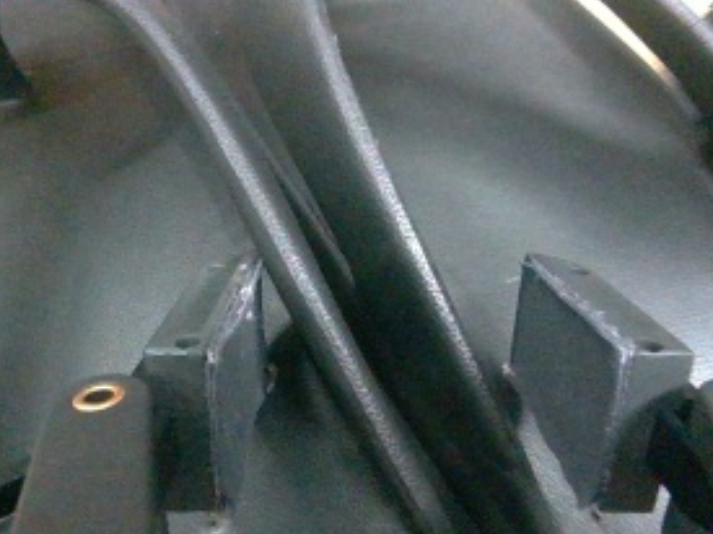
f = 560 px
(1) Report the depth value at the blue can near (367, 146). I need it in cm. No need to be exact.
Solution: I don't see any blue can in this image.
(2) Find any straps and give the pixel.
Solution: (361, 294)
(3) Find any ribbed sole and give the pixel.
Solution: The camera can't see the ribbed sole from here.
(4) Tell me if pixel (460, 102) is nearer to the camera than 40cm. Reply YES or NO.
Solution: YES
